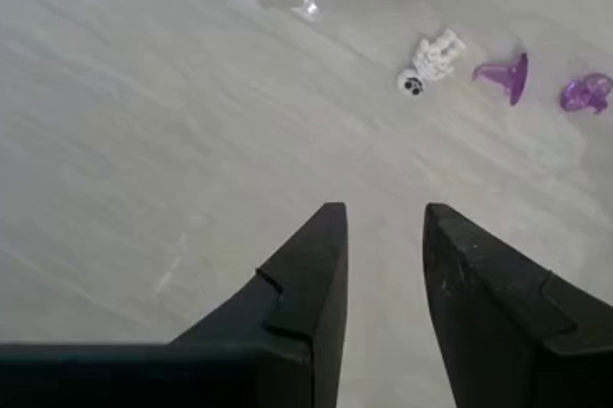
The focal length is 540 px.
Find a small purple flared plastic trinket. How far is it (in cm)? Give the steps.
Location: (587, 90)
Opposite edges: (564, 89), (607, 94)
Apparent size = √((607 − 564)² + (94 − 89)²) = 43 px
Actual size ≈ 2.0 cm
Depth = focal length × actual size / apparent size = 540 × 2.0 / 43 = 25.1 cm
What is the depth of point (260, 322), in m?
0.062
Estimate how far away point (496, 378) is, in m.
0.073
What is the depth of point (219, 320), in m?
0.063
